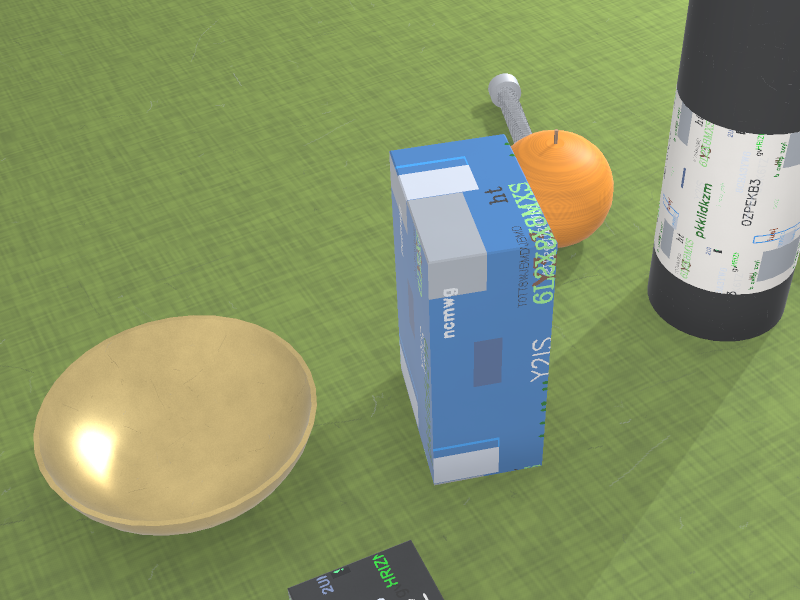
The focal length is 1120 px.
<question>Depth reading at the bolt at pixel (510, 104)?</question>
<answer>Around 34.8 in</answer>
<question>Out of the bowl at pixel (176, 424) and the box at pixel (473, 305), which one is the farther away?</question>
<answer>The bowl</answer>
<question>Which is nearer to us in this shot, the surface at (175, 273) or the surface at (113, 425)?</question>
<answer>The surface at (113, 425)</answer>
<question>From the camera, how far is the surface at (556, 329)?</question>
<answer>Around 28.4 in</answer>
<question>What's the as-the-crow-flies distance from the box at pixel (473, 305) to the bowl at pixel (176, 424)?</question>
<answer>Around 8.7 in</answer>
<question>how far away is the surface at (287, 77) from the camera in this shot</question>
<answer>Around 38.0 in</answer>
<question>I need to know which of the surface at (482, 504) and the surface at (674, 56) is farther from the camera.</question>
<answer>The surface at (674, 56)</answer>
